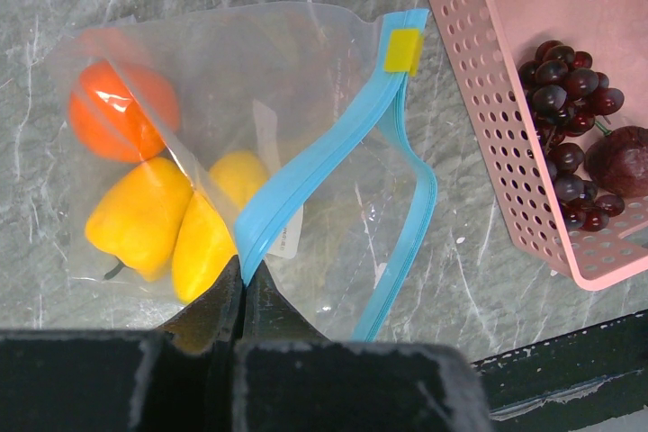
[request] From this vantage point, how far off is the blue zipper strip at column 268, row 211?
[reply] Approx. 11.1 centimeters
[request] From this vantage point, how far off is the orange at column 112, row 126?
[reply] Approx. 26.9 centimeters
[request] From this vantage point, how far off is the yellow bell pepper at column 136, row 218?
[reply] Approx. 27.2 centimeters
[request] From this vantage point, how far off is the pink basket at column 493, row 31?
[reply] Approx. 25.4 centimeters
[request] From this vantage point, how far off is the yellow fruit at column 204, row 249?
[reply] Approx. 27.2 centimeters
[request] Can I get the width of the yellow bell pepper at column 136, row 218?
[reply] Approx. 5.8 centimeters
